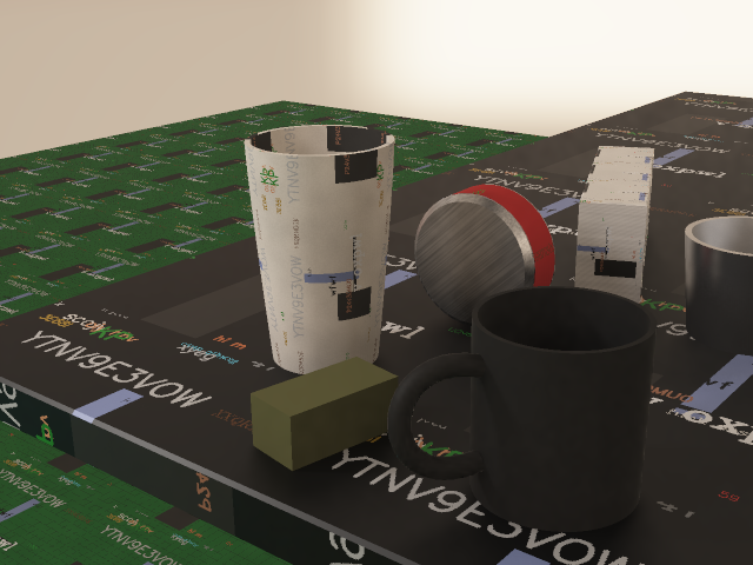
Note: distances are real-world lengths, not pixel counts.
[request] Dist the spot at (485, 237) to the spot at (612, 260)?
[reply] 10.5 cm
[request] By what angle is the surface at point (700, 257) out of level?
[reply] 85°
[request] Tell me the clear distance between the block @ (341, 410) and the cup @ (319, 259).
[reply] 3.7 cm
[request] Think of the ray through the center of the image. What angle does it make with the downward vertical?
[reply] 70°
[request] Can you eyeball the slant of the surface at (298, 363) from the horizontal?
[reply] 84°
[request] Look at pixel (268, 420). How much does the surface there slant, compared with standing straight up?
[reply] 0°
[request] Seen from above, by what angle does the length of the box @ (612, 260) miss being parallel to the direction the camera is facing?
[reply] 16°
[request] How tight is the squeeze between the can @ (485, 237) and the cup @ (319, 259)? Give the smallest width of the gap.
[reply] 4.5 cm
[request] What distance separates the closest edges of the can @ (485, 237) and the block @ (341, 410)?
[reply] 12.4 cm
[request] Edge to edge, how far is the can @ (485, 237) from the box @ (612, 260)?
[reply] 4.7 cm
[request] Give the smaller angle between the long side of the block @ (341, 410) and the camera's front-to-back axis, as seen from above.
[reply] 50°
